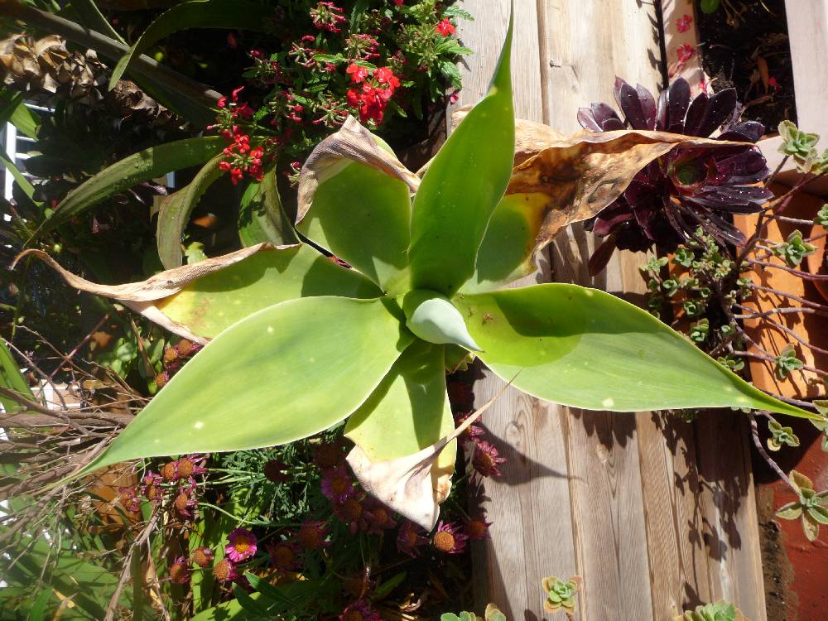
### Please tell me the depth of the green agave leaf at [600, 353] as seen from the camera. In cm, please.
Roughly 44.2 centimetres from the viewpoint.

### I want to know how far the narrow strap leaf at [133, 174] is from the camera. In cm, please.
Its depth is about 67.5 centimetres.

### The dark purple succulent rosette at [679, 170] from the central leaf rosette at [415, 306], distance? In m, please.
Approximately 0.335 metres.

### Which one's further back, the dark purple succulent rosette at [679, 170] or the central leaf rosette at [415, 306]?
The dark purple succulent rosette, by depth.

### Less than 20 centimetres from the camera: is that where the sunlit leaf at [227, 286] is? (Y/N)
N.

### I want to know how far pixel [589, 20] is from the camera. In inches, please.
About 27.3 inches.

